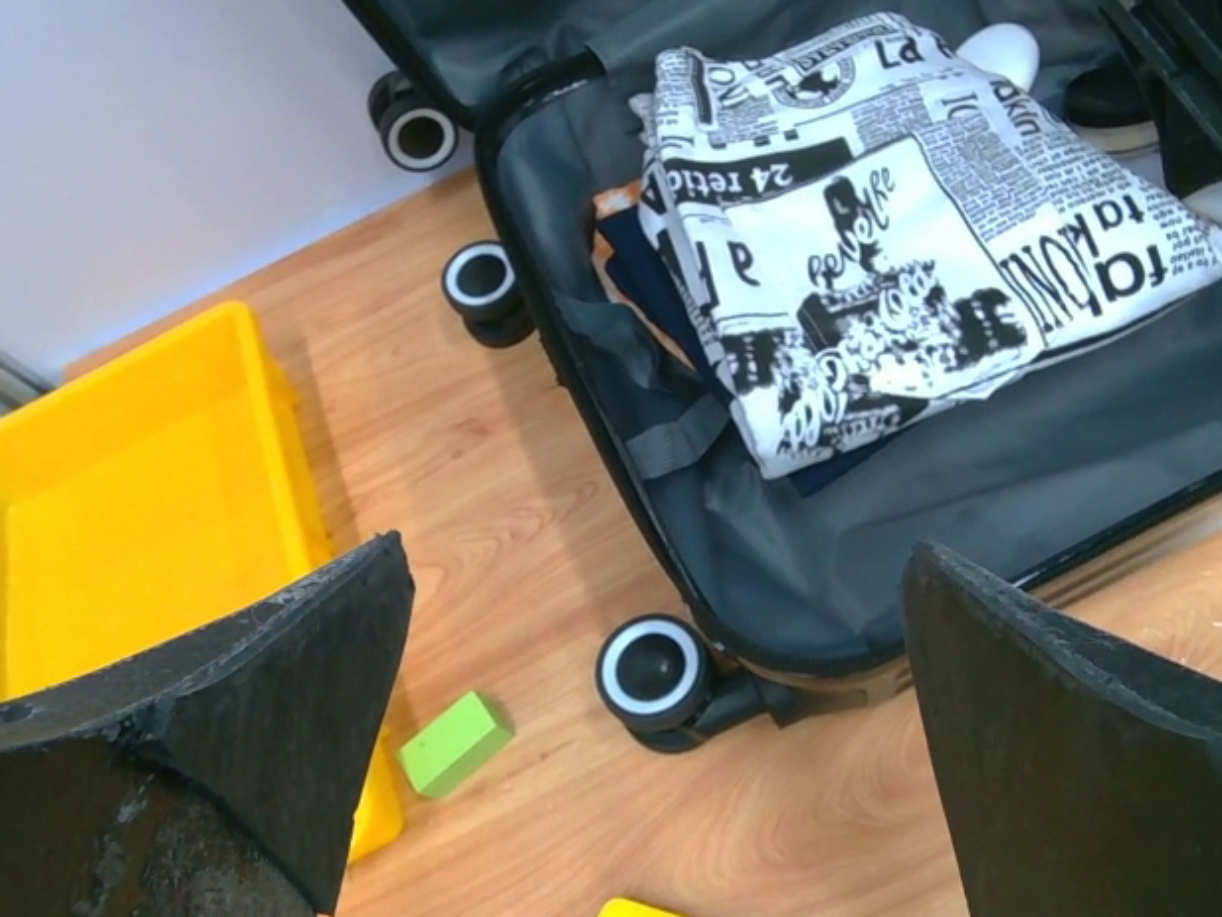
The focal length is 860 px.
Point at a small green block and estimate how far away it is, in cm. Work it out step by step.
Position in the image: (464, 737)
Opposite edges: (410, 781), (494, 712)
Span in the image = √((494 − 410)² + (781 − 712)²) = 109 px
Physical span ≈ 5.2 cm
Depth = focal length × physical span / span in the image = 860 × 5.2 / 109 = 41.0 cm
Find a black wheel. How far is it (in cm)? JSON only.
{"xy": [656, 662], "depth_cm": 38.8}
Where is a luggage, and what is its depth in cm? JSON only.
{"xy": [1151, 438], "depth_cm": 38.3}
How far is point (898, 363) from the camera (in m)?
0.378
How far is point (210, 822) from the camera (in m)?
0.082
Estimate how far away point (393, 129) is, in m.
0.583
